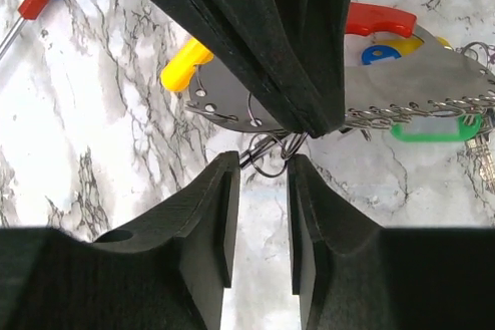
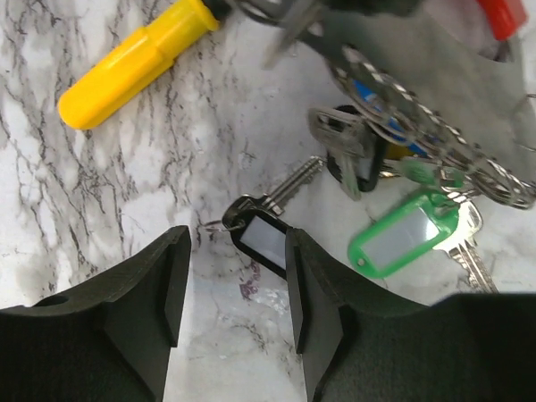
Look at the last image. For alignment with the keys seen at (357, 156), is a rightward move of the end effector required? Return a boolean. true
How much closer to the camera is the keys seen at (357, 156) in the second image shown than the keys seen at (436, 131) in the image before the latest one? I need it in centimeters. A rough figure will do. 10 cm
